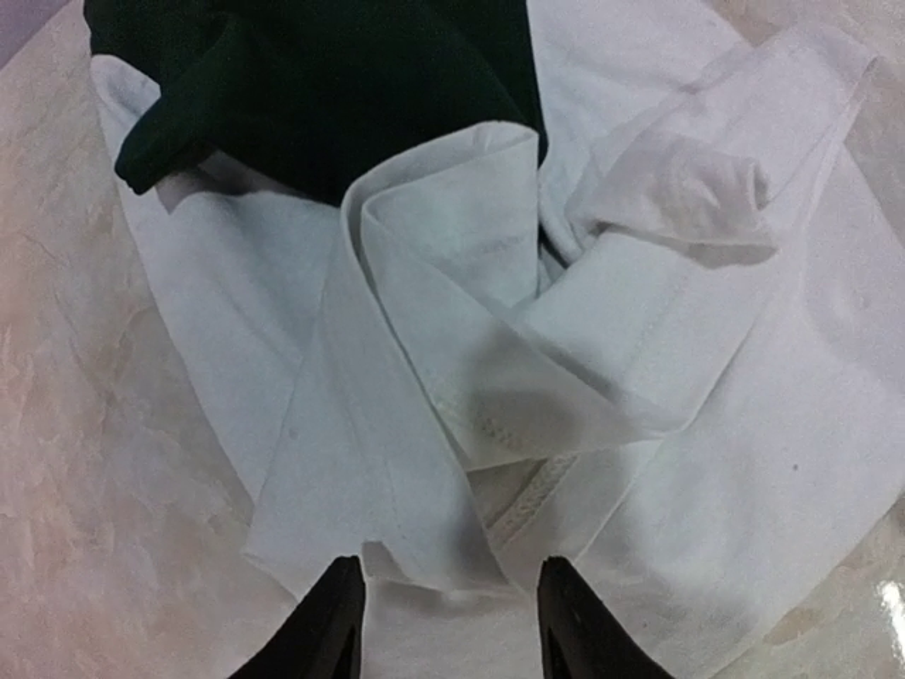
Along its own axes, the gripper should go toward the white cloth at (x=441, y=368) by 0.002 metres to the left and 0.034 metres up.
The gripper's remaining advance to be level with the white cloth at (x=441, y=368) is 0.032 metres.
